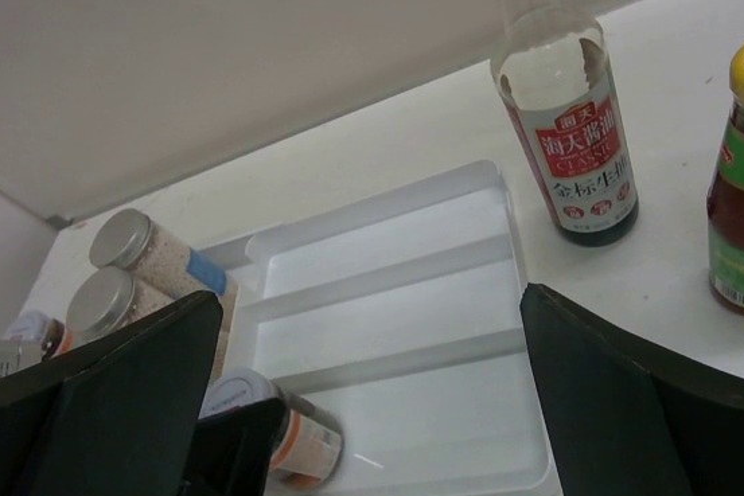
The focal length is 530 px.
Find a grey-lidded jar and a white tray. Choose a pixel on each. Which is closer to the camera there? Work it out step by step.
Grey-lidded jar: at (110, 300), depth ~ 39.2 cm
White tray: at (377, 307), depth ~ 46.4 cm
Depths: 39.2 < 46.4
Answer: grey-lidded jar
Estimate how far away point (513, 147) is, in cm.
49.9
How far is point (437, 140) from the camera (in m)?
0.55
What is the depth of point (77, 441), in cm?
8.1
